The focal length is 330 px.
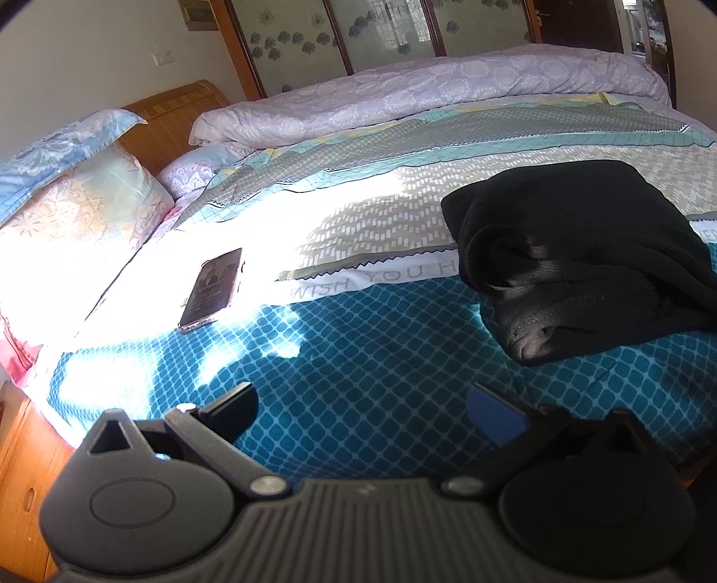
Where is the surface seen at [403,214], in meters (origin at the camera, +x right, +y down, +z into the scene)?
(0.043, -0.112, 0.396)

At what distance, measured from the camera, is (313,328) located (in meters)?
0.276

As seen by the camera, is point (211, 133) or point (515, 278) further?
point (211, 133)

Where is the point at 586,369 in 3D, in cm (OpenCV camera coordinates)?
(13.1, 3.8, 16.8)

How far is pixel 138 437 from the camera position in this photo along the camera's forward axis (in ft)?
0.220

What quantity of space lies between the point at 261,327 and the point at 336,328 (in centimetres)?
7.8

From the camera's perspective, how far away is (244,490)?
0.188ft

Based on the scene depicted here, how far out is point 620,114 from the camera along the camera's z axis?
524mm

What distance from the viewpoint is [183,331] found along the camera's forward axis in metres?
0.332

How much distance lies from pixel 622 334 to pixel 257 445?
0.248 m

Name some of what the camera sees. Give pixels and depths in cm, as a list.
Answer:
- teal quilt (359, 359): 23.4 cm
- rolled lilac duvet (426, 90): 89.1 cm
- phone (213, 285): 38.3 cm
- black pants (578, 256): 16.4 cm
- wooden headboard (175, 117): 118.7 cm

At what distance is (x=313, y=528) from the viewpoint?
0.155 ft

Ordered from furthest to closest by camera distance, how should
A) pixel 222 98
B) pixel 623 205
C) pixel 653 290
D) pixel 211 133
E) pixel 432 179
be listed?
pixel 222 98 > pixel 211 133 > pixel 432 179 > pixel 623 205 > pixel 653 290

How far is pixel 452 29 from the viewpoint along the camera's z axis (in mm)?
1505

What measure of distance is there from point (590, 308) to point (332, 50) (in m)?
2.362

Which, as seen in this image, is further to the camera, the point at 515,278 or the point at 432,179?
the point at 432,179

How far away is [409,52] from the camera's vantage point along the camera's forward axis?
1696 mm

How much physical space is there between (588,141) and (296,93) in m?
1.328
